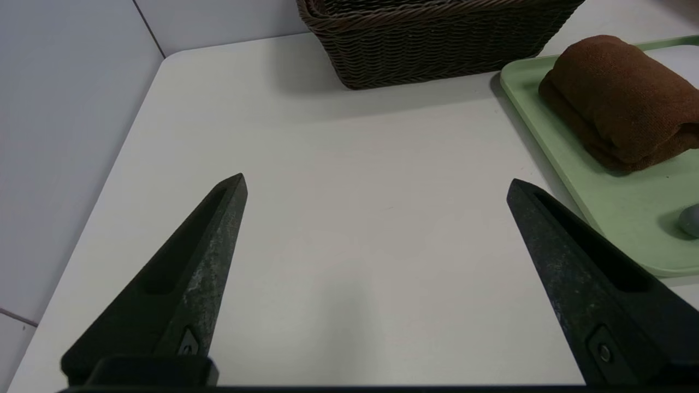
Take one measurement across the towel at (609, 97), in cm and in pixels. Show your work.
Physical size ≈ 13.0 cm
Opposite edges: (556, 60), (684, 151)
Size in the image = sqrt((684 - 556)^2 + (151 - 60)^2) = 157 px
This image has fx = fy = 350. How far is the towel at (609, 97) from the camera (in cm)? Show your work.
Distance = focal length * physical size / size in the image = 350 * 13.0 / 157 = 29.0 cm
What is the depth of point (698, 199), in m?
0.273
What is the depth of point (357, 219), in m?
0.296
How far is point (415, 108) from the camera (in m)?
0.379
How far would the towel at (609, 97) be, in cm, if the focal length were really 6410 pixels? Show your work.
Distance = focal length * physical size / size in the image = 6410 * 13.0 / 157 = 530.8 cm
